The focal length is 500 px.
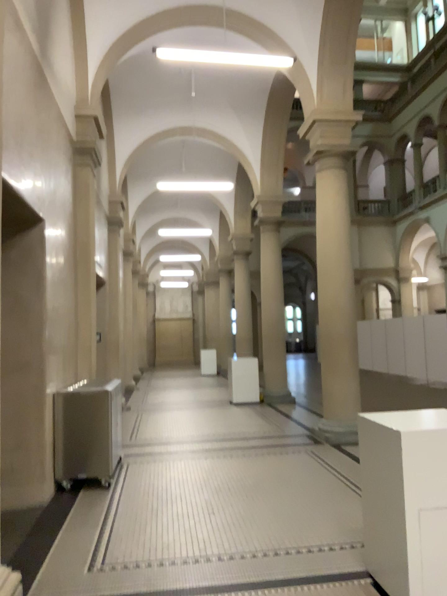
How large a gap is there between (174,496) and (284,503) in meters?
1.04

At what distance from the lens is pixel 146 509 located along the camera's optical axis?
14.4 ft

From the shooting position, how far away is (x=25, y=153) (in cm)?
396

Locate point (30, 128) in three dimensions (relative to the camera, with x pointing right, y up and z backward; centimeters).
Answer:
(-152, 132, -391)

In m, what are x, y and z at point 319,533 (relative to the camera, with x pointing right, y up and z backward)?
(0.71, -1.78, -3.76)

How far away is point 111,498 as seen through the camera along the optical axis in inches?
186

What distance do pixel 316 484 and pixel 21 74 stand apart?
14.2ft

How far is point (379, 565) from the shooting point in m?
2.89

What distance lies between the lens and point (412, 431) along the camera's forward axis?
8.89ft

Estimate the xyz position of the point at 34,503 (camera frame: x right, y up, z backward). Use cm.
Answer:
(-163, -178, -430)

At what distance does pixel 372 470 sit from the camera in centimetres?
294

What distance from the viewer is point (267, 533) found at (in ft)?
12.5

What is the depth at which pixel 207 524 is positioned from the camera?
159 inches

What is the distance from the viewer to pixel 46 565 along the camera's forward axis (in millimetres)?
3359
